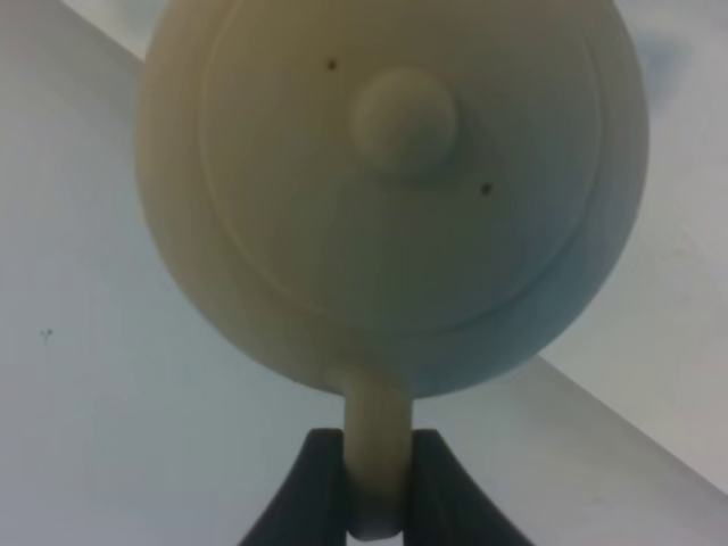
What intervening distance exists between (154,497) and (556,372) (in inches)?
8.30

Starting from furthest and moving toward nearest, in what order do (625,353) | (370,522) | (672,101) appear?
(625,353) > (672,101) > (370,522)

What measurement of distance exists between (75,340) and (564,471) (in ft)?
0.85

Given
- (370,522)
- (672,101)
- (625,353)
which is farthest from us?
(625,353)

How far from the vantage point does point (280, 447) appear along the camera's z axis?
351mm

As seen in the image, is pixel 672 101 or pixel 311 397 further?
pixel 311 397

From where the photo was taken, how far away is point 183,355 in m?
0.33

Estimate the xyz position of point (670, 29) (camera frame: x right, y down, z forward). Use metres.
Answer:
(0.096, -0.076, 0.218)

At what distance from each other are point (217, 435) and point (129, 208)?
11.9 cm

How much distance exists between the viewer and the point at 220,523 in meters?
0.35

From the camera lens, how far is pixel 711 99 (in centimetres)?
23.4

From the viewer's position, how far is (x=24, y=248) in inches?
12.25

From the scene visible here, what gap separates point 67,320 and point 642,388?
0.28m

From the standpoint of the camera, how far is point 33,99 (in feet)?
0.97

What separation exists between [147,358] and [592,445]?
0.23 meters

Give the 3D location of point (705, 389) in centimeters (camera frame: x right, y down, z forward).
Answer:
(16.0, 5.6, 32.6)

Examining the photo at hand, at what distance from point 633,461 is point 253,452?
202 mm

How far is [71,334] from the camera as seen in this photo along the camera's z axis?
32.2 centimetres

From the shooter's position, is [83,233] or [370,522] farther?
[83,233]

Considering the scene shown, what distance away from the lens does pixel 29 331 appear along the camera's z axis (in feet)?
1.05

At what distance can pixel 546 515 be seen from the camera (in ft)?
1.25

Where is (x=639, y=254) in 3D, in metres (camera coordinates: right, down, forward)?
(0.113, -0.007, 0.286)
